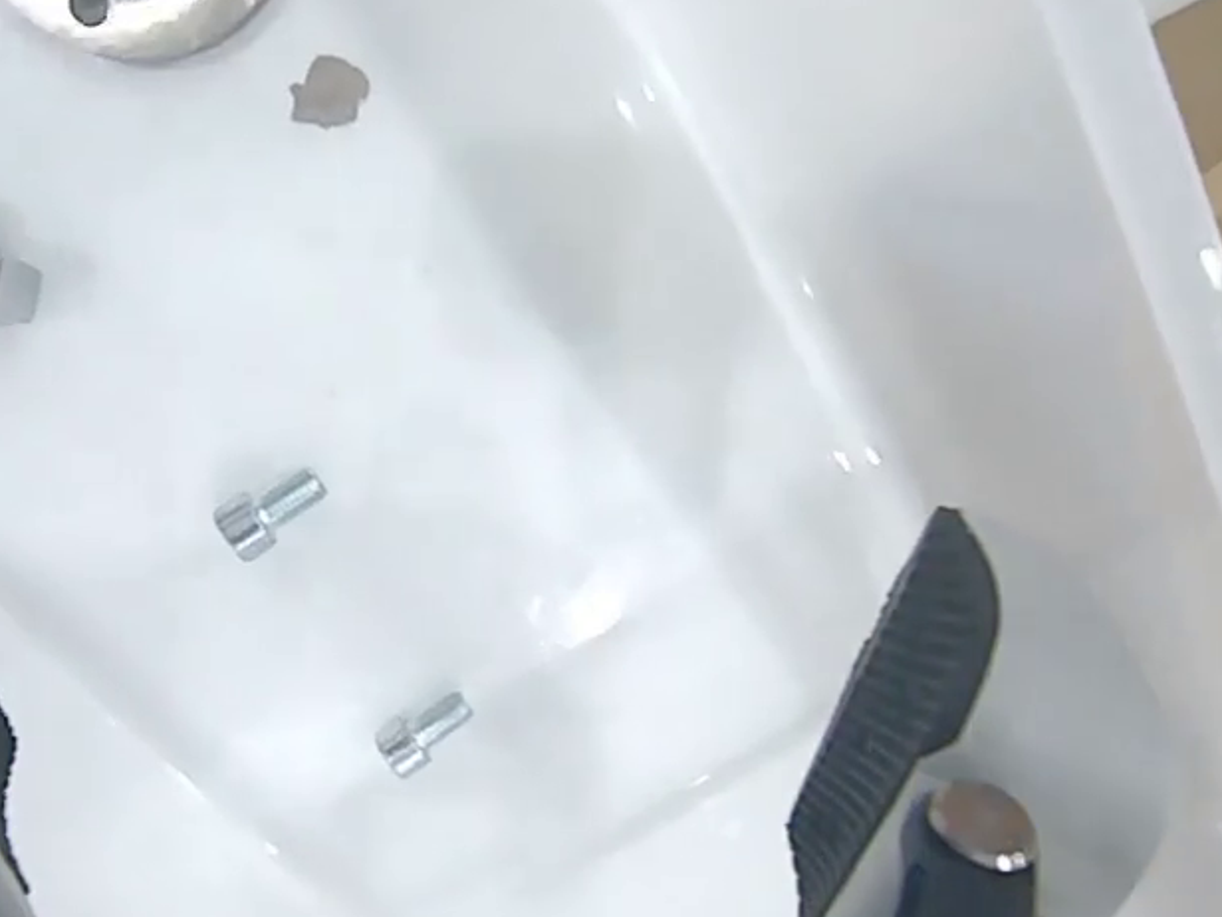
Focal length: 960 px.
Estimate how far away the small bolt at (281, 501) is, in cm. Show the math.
Physical span ≈ 2.4 cm
Opposite edges: (226, 539), (317, 478)
Apparent span = √((317 − 226)² + (539 − 478)²) = 110 px
Distance = focal length × physical span / apparent span = 960 × 2.4 / 110 = 20.9 cm
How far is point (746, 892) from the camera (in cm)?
26.3
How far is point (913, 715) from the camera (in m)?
0.088
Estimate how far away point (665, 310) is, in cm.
19.3
